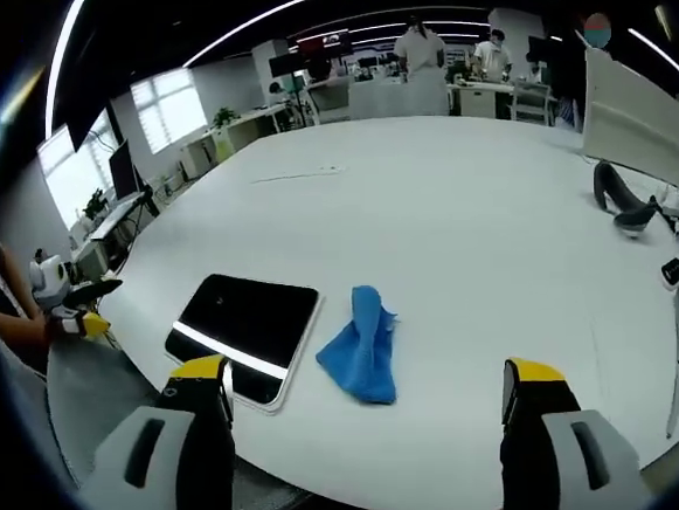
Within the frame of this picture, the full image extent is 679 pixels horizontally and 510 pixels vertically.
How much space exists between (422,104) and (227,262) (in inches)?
43.41

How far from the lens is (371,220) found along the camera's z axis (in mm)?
399

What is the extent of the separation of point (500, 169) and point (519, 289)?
13.90 inches

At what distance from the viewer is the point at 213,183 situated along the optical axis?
0.823m

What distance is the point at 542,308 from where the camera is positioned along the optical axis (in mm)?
207

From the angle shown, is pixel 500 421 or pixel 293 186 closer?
pixel 500 421

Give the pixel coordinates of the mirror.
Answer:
(248, 335)

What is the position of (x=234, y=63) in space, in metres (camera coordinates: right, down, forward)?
(-2.482, -4.304, 3.952)

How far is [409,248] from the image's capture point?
0.331m

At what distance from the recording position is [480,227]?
32.9 cm

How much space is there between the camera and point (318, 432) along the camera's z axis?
0.185 m

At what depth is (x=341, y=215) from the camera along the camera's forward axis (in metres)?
0.429

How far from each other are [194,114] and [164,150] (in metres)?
0.973

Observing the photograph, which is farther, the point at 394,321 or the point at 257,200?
the point at 257,200

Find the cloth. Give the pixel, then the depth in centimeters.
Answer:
(361, 347), 22.0 centimeters

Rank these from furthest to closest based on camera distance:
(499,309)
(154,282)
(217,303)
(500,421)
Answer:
1. (154,282)
2. (217,303)
3. (499,309)
4. (500,421)

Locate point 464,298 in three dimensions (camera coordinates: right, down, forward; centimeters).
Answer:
(14.2, 5.1, 25.2)

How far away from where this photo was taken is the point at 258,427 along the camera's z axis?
19.5cm

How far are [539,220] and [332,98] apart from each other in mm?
2019
